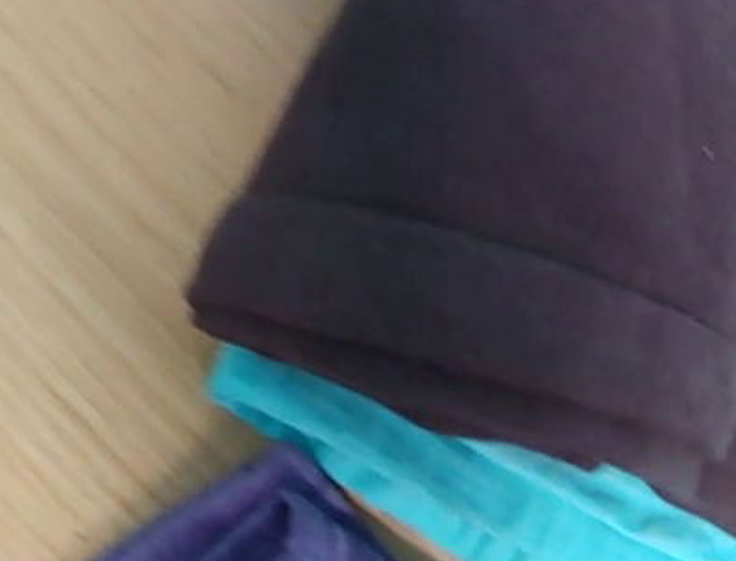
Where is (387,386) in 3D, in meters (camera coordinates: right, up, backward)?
(0.003, -0.018, -0.131)

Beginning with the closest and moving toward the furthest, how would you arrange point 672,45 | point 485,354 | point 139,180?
1. point 485,354
2. point 672,45
3. point 139,180

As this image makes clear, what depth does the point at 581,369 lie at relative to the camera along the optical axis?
12.6 cm

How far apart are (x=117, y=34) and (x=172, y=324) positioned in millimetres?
71

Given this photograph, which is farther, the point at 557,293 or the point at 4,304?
the point at 4,304

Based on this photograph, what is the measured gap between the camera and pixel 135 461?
15.6 cm

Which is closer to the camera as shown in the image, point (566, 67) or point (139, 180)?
point (566, 67)

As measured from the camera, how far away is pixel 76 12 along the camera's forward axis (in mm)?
169

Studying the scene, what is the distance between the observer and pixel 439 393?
0.423ft

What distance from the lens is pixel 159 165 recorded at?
0.556 feet

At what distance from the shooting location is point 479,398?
12.8 cm

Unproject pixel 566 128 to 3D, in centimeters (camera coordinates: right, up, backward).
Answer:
(3.6, 2.6, -13.5)

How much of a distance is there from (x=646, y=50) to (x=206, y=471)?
0.413 ft

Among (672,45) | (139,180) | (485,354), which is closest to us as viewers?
(485,354)

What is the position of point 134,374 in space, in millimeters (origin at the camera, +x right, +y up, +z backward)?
(-49, -20, -160)

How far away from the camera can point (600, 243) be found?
132mm

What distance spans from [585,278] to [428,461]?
0.193 ft

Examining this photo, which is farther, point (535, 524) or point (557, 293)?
point (535, 524)

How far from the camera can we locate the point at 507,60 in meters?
0.14

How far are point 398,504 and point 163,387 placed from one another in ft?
0.19

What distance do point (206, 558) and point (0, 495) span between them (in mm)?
45

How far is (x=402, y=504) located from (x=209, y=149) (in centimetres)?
9.1

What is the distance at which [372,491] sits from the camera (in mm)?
166
